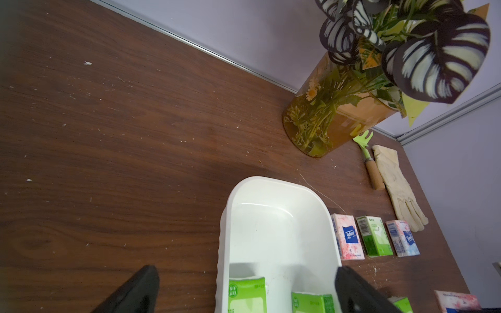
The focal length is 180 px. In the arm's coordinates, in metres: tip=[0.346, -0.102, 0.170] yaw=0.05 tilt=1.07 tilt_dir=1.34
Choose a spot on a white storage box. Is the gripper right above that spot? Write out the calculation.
White storage box: at (277, 237)
Where the gripper would land: (193, 276)
Gap right in the picture: about 0.122 m
Gap up in the picture: about 0.051 m
Picture right, in the arm's axes = (cos(yaw), sin(yaw)) = (cos(0.05), sin(0.05)) = (0.999, 0.050)
Picture up, in the arm's axes = (-sin(yaw), cos(yaw)) = (-0.050, 0.999)
Move = gap right * picture right + gap up * picture up = 0.122 * (0.999, 0.050) + 0.051 * (-0.050, 0.999) = (0.119, 0.057) m
New position = tip + move = (0.346, -0.102) + (0.119, 0.057) = (0.465, -0.045) m
Distance to move = sqrt(0.119^2 + 0.057^2) = 0.132 m
Lined up (within 0.02 m)? 0.132 >= 0.02, so no
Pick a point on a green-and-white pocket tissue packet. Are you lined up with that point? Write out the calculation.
Green-and-white pocket tissue packet: at (248, 289)
Where the gripper would land: (193, 276)
Gap right in the picture: about 0.058 m
Gap up in the picture: about -0.013 m
Picture right, in the arm's axes = (cos(yaw), sin(yaw)) = (cos(0.05), sin(0.05)) = (0.999, 0.050)
Picture up, in the arm's axes = (-sin(yaw), cos(yaw)) = (-0.050, 0.999)
Move = gap right * picture right + gap up * picture up = 0.058 * (0.999, 0.050) + (-0.013) * (-0.050, 0.999) = (0.059, -0.010) m
New position = tip + move = (0.346, -0.102) + (0.059, -0.010) = (0.405, -0.112) m
Distance to move = sqrt(0.059^2 + (-0.010)^2) = 0.060 m
Lined up (within 0.02 m)? 0.060 >= 0.02, so no
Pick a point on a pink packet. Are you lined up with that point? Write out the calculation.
Pink packet: at (343, 222)
Where the gripper would land: (193, 276)
Gap right in the picture: about 0.255 m
Gap up in the picture: about 0.083 m
Picture right, in the arm's axes = (cos(yaw), sin(yaw)) = (cos(0.05), sin(0.05)) = (0.999, 0.050)
Picture up, in the arm's axes = (-sin(yaw), cos(yaw)) = (-0.050, 0.999)
Move = gap right * picture right + gap up * picture up = 0.255 * (0.999, 0.050) + 0.083 * (-0.050, 0.999) = (0.251, 0.096) m
New position = tip + move = (0.346, -0.102) + (0.251, 0.096) = (0.597, -0.006) m
Distance to move = sqrt(0.251^2 + 0.096^2) = 0.269 m
Lined up (within 0.02 m)? 0.269 >= 0.02, so no
